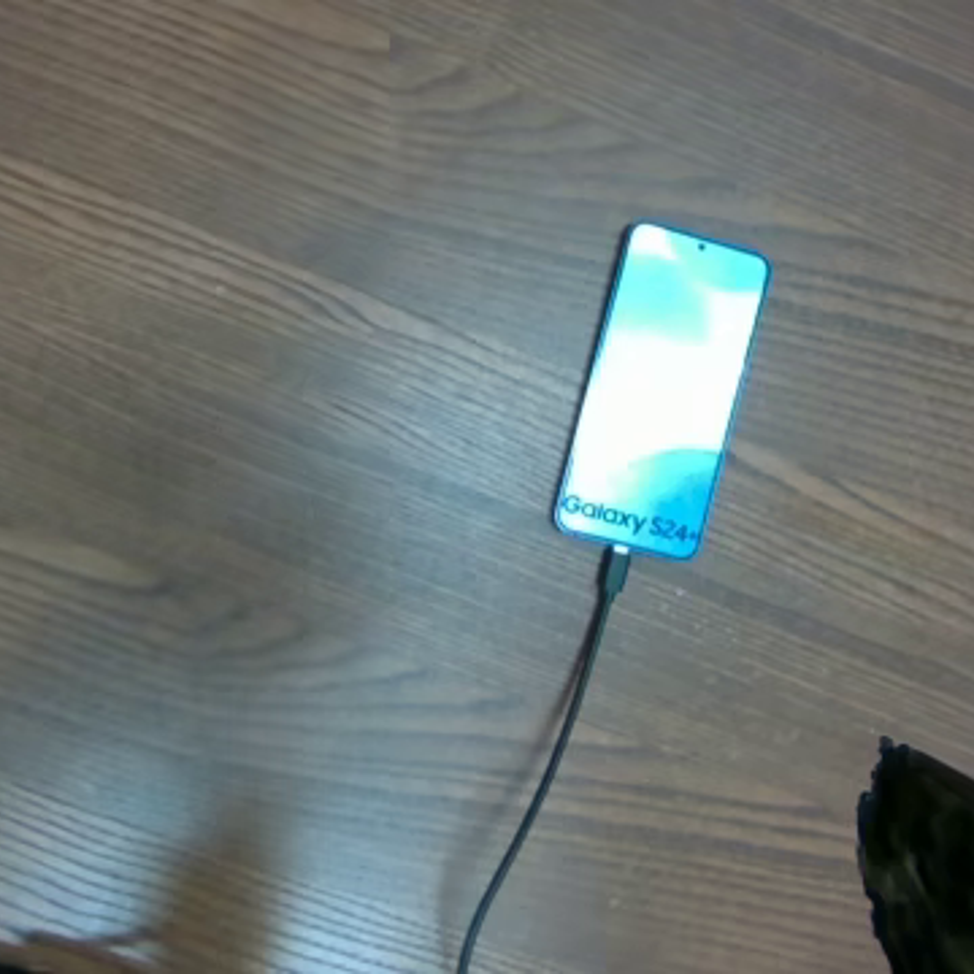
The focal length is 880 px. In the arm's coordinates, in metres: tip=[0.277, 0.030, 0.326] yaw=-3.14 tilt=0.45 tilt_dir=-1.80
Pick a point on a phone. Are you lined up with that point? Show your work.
Phone: pixel (693, 282)
Spot straight below the gripper: (314, 544)
Gap right in the picture: about 0.184 m
Gap up in the picture: about 0.130 m
Picture right, in the arm's axes = (cos(yaw), sin(yaw)) = (cos(-3.14), sin(-3.14)) = (-1.000, -0.002)
Picture up, in the arm's axes = (-sin(yaw), cos(yaw)) = (0.002, -1.000)
Move = gap right * picture right + gap up * picture up = 0.184 * (-1.000, -0.002) + 0.130 * (0.002, -1.000) = (-0.184, -0.130) m
New position = tip + move = (0.277, 0.030) + (-0.184, -0.130) = (0.093, -0.100) m
Length of the move = sqrt((-0.184)^2 + (-0.130)^2) = 0.225 m
Lined up (within 0.02 m)? 0.225 >= 0.02, so no
